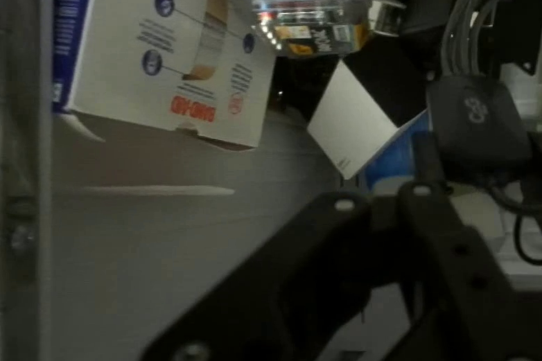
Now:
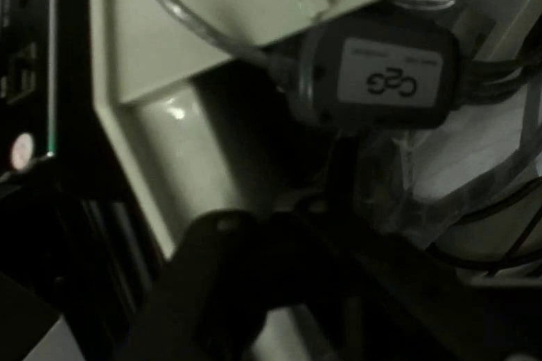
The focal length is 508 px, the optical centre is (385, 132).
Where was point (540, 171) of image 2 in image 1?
out of view
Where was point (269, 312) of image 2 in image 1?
on the gripper
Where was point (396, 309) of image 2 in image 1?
on the gripper
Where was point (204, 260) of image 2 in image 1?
on the gripper
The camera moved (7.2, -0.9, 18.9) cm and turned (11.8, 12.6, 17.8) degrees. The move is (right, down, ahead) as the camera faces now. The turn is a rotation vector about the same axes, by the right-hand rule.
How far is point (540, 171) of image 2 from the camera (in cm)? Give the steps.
In image 1: out of view, so can't triangulate
Depth ≈ 30.4 cm
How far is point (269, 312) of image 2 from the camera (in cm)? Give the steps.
In image 1: it moves with the camera, so can't triangulate
Depth ≈ 11.5 cm
